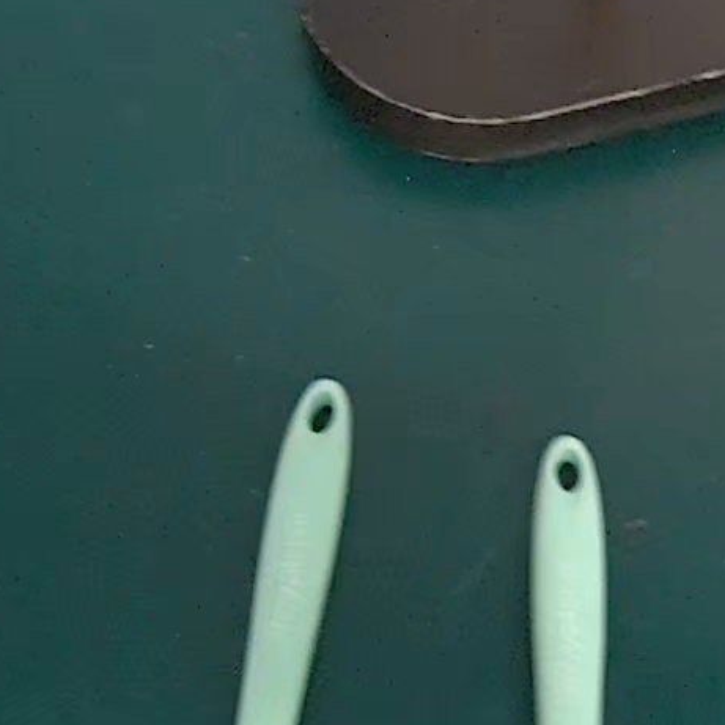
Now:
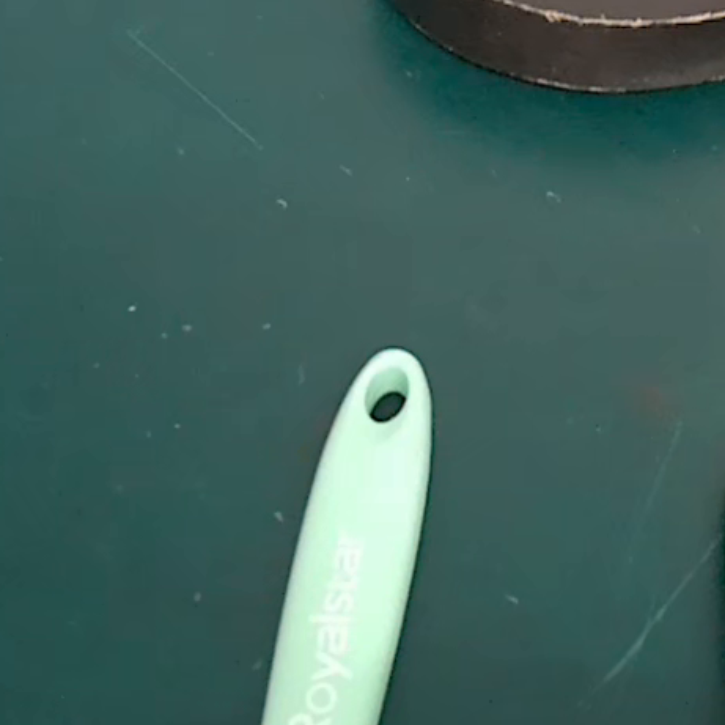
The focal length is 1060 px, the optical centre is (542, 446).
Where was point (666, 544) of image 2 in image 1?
[499, 506]
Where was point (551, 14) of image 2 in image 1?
[433, 115]
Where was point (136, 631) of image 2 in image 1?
[173, 572]
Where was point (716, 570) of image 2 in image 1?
[526, 528]
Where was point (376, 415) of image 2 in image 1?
[314, 427]
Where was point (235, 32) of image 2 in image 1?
[204, 108]
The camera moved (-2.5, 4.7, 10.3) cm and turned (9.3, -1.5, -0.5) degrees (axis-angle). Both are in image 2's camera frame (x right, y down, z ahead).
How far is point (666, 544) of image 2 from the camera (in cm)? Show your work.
In image 1: (499, 506)
Lens distortion: small
Without the rotation = (499, 506) rotated by (-9.3, 1.5, 0.5) degrees = (525, 681)
Shift in x = 525 - 666 = -141 px
Pixels from centre = 525 - 542 = -17 px
Depth = (focal length × move right - pixels from centre × move ahead) / shift = (1060 × (-2.5) - (-17) × 10.3) / (-141) = (-2650 - (-175.1)) / (-141) = -2474.9 / (-141) = 17.6 cm
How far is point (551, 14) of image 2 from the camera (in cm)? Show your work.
In image 1: (433, 115)
Lens distortion: small, but non-square pixels can throw off triangulation
Depth by eye ≈ 23.5 cm
